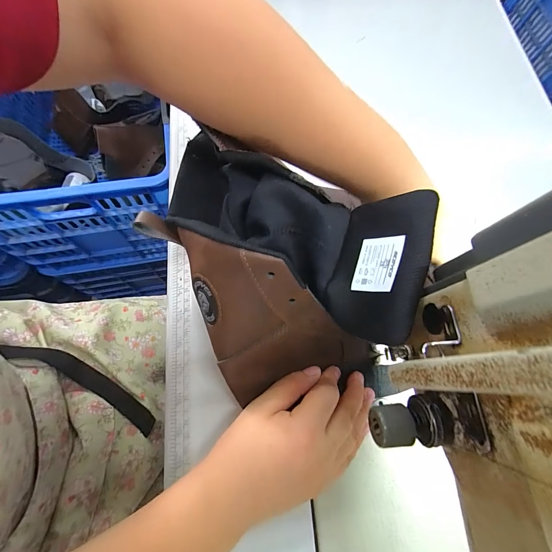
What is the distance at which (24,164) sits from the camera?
59.1 centimetres

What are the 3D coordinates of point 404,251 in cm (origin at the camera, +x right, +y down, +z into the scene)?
(7.4, -1.4, 17.1)

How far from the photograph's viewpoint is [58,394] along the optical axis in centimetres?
36.3

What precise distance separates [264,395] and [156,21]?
252mm

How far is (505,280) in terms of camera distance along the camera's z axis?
0.329 ft

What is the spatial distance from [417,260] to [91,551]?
28.4 centimetres

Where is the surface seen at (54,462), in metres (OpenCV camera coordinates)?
(-0.242, 0.204, 0.323)

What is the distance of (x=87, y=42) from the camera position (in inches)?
6.36

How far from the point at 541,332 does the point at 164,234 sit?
24.3 centimetres

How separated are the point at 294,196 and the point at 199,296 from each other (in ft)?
0.325

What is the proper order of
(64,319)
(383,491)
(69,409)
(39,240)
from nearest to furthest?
1. (383,491)
2. (69,409)
3. (64,319)
4. (39,240)

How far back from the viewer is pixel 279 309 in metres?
0.198

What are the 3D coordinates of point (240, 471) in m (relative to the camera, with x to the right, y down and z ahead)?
(-0.024, 0.132, 0.199)

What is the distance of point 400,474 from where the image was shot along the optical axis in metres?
0.260

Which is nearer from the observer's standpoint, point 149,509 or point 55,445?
point 149,509

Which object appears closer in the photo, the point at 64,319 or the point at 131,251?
the point at 64,319

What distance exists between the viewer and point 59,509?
32.8 cm

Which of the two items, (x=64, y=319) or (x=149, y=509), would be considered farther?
(x=64, y=319)

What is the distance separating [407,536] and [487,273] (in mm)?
254

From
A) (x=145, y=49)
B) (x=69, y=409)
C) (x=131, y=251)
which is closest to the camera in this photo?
(x=145, y=49)

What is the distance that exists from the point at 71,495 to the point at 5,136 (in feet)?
2.071

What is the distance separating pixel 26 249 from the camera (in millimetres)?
597

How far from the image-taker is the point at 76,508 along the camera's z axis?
1.091 ft
